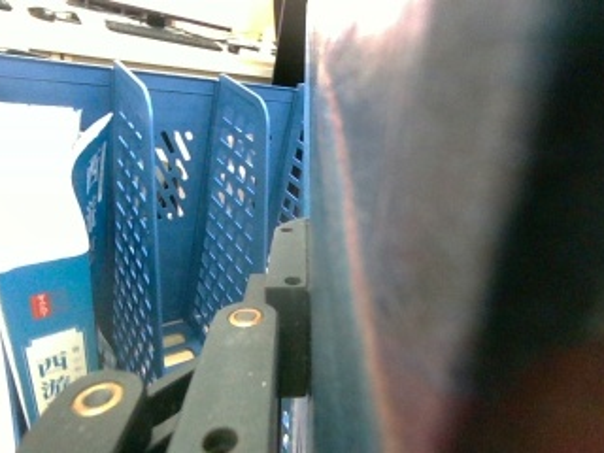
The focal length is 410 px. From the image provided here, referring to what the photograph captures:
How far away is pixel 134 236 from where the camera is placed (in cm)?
29.4

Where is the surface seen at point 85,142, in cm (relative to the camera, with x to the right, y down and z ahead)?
(-12.2, -4.8, 23.0)

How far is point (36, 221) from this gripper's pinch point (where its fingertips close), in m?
0.12

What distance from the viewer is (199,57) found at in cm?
170.2

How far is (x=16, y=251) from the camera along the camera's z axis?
0.14m

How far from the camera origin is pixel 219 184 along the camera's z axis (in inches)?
14.27

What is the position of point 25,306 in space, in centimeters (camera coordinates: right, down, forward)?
(-9.8, 2.8, 14.4)

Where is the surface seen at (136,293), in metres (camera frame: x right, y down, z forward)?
(-0.126, 0.051, 0.312)

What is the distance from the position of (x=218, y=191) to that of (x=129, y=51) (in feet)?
4.73

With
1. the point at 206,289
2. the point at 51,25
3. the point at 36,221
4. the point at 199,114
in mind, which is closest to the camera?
the point at 36,221

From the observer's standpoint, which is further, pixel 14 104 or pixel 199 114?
pixel 199 114

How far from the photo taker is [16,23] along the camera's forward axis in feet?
4.22

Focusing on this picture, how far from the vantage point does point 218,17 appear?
6.023 ft

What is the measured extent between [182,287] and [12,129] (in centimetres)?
24.6

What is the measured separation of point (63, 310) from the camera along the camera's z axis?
0.500 ft

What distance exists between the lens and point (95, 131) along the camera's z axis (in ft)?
0.81

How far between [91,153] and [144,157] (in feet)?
0.10

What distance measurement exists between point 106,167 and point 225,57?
163.3 cm

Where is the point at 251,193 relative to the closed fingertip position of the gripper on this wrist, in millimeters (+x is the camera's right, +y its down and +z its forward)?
(-50, -32, 207)

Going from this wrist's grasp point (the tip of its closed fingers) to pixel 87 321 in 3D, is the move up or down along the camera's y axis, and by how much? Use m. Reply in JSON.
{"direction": "down", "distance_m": 0.031}

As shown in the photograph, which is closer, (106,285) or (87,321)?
(87,321)

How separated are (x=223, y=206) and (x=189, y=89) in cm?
10.2

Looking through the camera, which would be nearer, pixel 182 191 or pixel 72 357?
pixel 72 357

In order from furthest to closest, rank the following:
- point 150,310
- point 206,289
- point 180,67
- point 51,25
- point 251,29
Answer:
point 251,29 > point 180,67 > point 51,25 > point 206,289 > point 150,310

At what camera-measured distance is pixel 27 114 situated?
0.24 meters

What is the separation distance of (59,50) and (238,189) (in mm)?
1428
